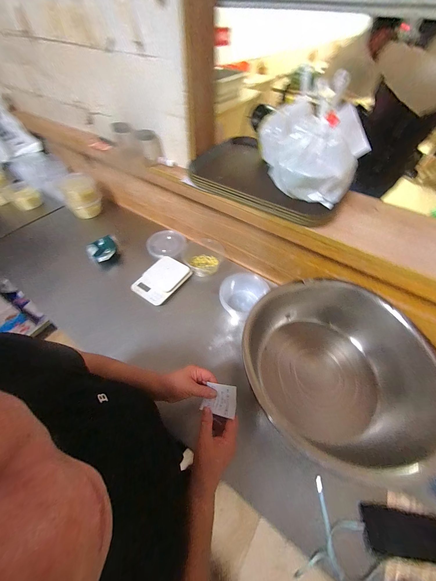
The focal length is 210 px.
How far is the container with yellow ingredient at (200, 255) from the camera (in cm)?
87.3
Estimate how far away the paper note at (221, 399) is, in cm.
40.5
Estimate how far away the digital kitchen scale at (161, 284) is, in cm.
78.9
